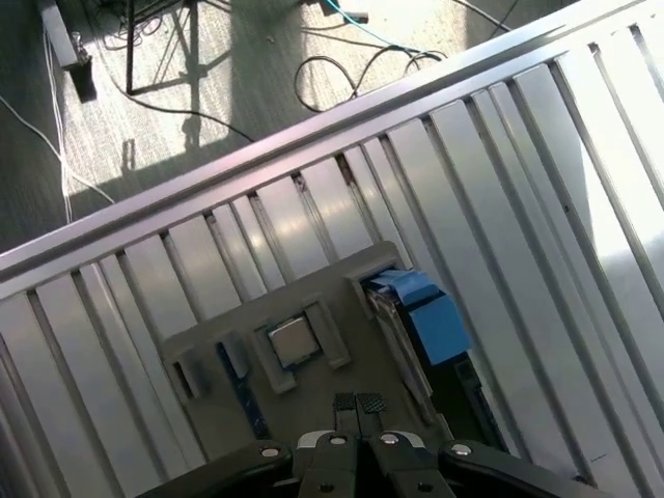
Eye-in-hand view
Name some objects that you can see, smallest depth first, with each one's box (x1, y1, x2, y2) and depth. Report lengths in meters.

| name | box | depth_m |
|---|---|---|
| black plastic part | [138, 441, 293, 498] | 0.098 |
| black plastic part | [439, 440, 610, 498] | 0.100 |
| blue plastic part | [370, 270, 470, 365] | 0.183 |
| blue plastic part | [217, 342, 271, 440] | 0.315 |
| silver square chip | [269, 317, 319, 368] | 0.322 |
| black cable | [294, 45, 447, 113] | 1.207 |

